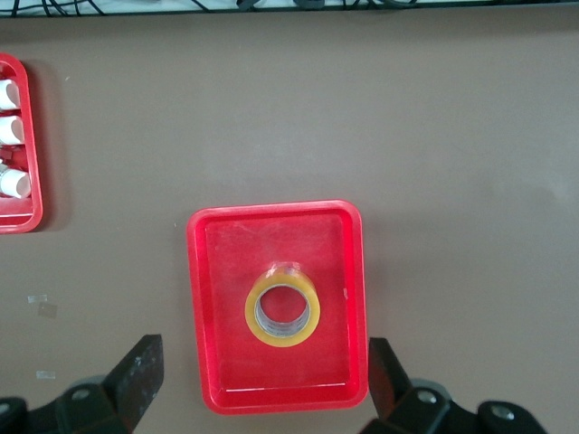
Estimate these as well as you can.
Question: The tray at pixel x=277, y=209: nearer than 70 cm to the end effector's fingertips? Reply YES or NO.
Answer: YES.

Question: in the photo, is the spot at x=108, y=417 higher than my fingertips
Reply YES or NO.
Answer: NO.

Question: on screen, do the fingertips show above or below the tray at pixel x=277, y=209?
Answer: Below.

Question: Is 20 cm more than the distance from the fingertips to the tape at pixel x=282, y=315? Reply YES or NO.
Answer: NO.

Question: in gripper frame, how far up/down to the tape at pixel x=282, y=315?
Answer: 14.5 cm down.

